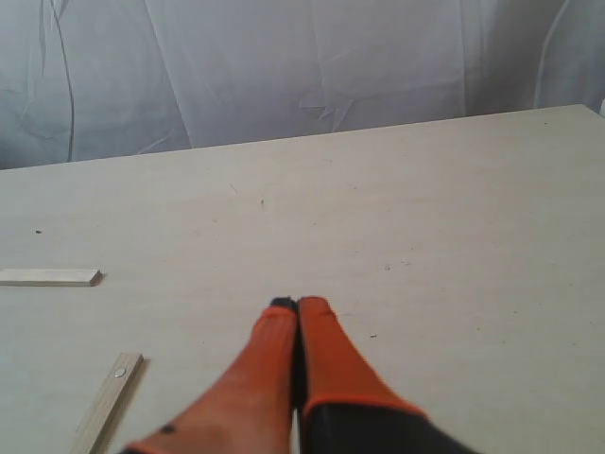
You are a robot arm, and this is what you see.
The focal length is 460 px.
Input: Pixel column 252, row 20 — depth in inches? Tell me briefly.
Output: Looks like 28.1 inches.
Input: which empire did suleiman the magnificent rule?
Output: he ruled the ottoman empire.
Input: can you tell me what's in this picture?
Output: a gripper reaches over a mostly bare tabletop with two flat sticks on the left and a wrinkled sheet hanging behind it.
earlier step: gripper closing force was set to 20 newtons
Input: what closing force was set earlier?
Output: 20 newtons
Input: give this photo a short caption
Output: gripper above a nearly empty table
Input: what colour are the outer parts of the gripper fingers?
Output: orange-red
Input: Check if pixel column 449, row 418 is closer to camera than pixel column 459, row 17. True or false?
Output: True
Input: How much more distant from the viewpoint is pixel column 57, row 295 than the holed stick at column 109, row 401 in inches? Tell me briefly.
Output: 4.5 inches, approximately.
